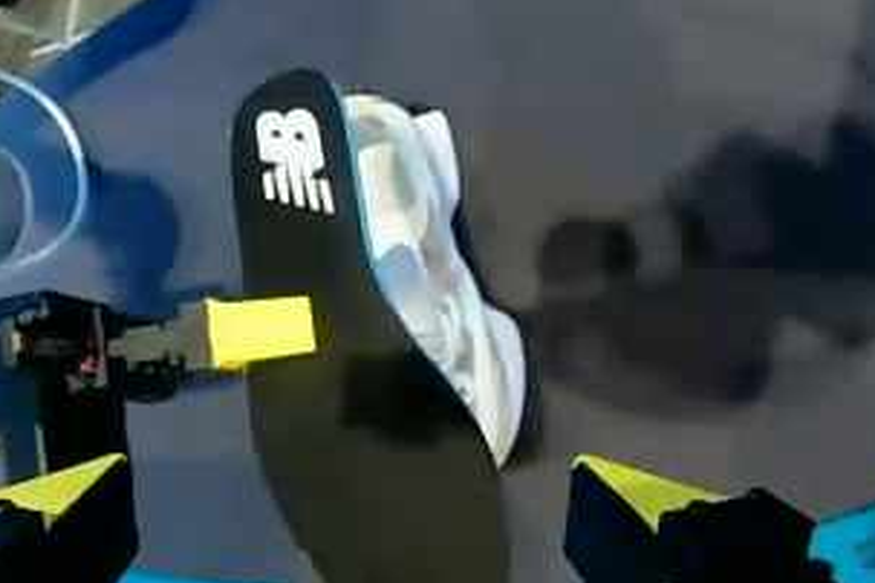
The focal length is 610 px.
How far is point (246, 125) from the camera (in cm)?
28.2
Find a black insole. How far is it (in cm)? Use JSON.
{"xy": [379, 474], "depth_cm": 22.1}
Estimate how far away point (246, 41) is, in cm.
56.1
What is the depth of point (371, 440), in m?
0.22
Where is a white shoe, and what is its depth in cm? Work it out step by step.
Location: (469, 339)
Opposite edges: (378, 99), (502, 462)
Apparent size = √((502 - 378)² + (462 - 99)²) = 384 px
True size ≈ 26.4 cm
Distance from the camera = focal length × true size / apparent size = 610 × 26.4 / 384 = 41.9 cm
